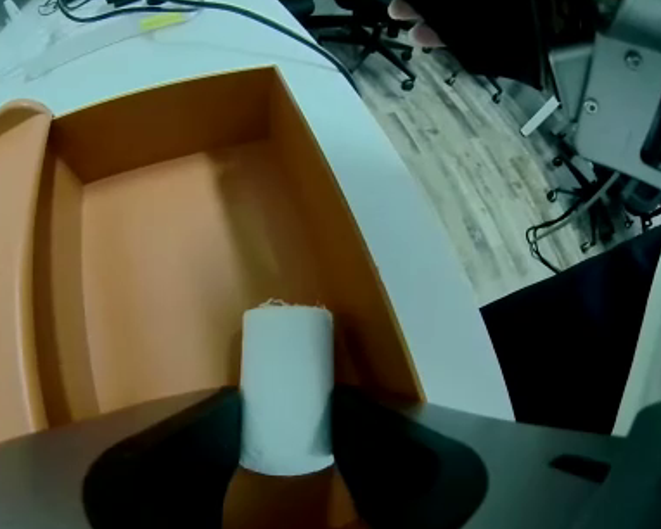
white roll (x, y)	288,362
orange box (x, y)	331,227
foreground pick, point 71,206 vs point 490,127	point 71,206
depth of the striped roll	no striped roll in view
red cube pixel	not in this picture
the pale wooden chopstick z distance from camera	pale wooden chopstick not visible
